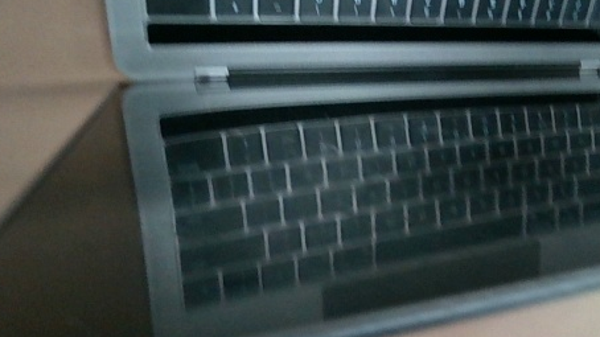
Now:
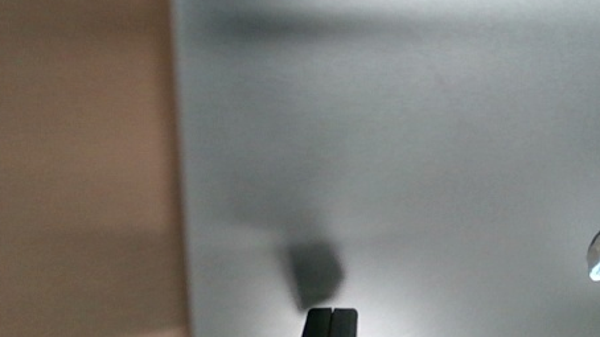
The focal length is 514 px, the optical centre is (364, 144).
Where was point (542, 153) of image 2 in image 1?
out of view
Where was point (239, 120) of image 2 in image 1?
out of view
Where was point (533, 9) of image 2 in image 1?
out of view
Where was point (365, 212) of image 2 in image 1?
out of view
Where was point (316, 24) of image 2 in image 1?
out of view
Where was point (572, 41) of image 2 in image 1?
out of view
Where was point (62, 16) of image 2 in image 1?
out of view
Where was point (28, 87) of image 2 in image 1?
out of view
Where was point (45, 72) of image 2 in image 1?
out of view
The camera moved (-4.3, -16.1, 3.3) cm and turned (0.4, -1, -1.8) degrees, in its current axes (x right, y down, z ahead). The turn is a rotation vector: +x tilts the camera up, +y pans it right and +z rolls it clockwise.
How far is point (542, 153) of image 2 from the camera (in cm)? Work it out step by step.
In image 1: out of view, so can't triangulate
Estimated depth ≈ 16.6 cm
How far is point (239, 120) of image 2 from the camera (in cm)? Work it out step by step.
In image 1: out of view, so can't triangulate
Estimated depth ≈ 13.1 cm
